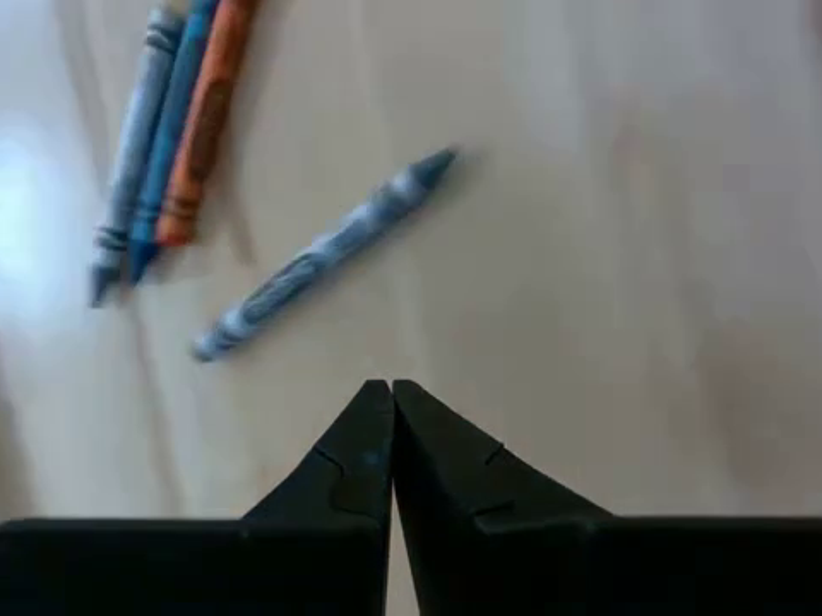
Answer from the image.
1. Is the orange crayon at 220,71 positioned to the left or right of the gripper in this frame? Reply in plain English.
Compared with the jaws, the orange crayon at 220,71 is off to the left.
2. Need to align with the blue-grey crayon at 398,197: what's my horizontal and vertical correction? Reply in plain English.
In the wrist camera view, aligning the jaws with the blue-grey crayon at 398,197 takes a move of 0.4 centimeters to the right and 3.5 centimeters up.
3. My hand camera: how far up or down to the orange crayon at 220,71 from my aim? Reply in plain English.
In the wrist camera image, the vertical offset of the orange crayon at 220,71 from the gripper's pointing line is 6.6 centimeters up.
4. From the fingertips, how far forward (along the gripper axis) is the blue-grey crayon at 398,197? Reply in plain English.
Looking down the gripper's axis, the fingertips are behind the blue-grey crayon at 398,197 by 4.4 centimeters.
